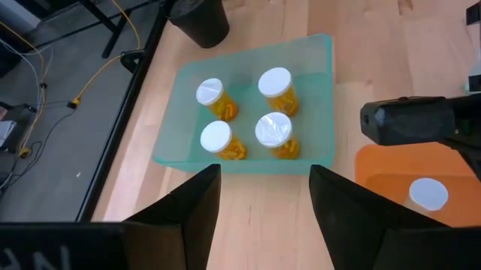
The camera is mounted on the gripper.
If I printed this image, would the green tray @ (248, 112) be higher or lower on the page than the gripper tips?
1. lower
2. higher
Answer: 2. higher
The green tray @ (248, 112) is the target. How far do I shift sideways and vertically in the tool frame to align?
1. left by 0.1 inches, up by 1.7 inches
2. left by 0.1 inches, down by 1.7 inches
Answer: 2. left by 0.1 inches, down by 1.7 inches
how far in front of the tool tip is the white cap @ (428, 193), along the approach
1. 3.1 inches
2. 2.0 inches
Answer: 1. 3.1 inches
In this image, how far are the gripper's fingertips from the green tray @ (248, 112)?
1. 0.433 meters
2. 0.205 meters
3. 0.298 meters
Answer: 3. 0.298 meters
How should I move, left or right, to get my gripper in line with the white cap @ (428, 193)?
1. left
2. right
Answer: 2. right
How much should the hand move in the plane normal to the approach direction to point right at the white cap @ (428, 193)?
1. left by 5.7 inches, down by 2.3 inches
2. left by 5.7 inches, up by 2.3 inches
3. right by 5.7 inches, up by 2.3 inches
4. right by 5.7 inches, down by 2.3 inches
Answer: 4. right by 5.7 inches, down by 2.3 inches
